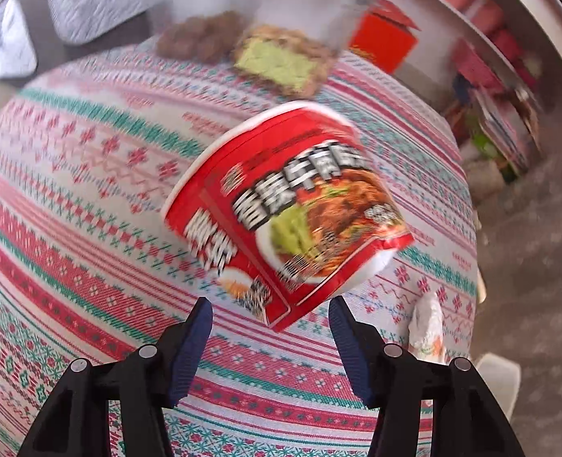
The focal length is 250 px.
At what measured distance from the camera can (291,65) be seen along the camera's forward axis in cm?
19.2

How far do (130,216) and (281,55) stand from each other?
0.186 metres

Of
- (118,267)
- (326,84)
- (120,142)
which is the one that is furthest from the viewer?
(326,84)

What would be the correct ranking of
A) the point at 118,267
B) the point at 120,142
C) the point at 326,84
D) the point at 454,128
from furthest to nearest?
the point at 454,128 > the point at 326,84 > the point at 120,142 > the point at 118,267

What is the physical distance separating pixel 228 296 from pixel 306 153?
95mm

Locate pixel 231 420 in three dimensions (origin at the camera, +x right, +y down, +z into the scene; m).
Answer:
(-0.030, 0.117, 0.118)

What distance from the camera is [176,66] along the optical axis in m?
0.196

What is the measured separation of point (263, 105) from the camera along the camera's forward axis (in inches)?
7.78

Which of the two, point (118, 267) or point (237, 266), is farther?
point (118, 267)

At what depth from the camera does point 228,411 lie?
0.393ft

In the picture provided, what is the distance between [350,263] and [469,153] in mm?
869

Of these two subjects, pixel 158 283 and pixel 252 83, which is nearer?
pixel 158 283

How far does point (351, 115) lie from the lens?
0.755ft

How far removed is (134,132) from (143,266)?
0.349ft

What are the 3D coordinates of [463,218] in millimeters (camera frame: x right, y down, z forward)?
(213, -14, 236)

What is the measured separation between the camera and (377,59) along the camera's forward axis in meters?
0.544

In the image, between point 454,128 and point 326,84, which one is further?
point 454,128

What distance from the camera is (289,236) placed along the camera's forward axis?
95mm

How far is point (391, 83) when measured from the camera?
0.274 metres

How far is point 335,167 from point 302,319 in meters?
0.099

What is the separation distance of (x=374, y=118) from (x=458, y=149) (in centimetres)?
17.4

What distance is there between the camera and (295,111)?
109 millimetres

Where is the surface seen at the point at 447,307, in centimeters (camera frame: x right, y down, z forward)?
(15.9, 7.2, 19.0)
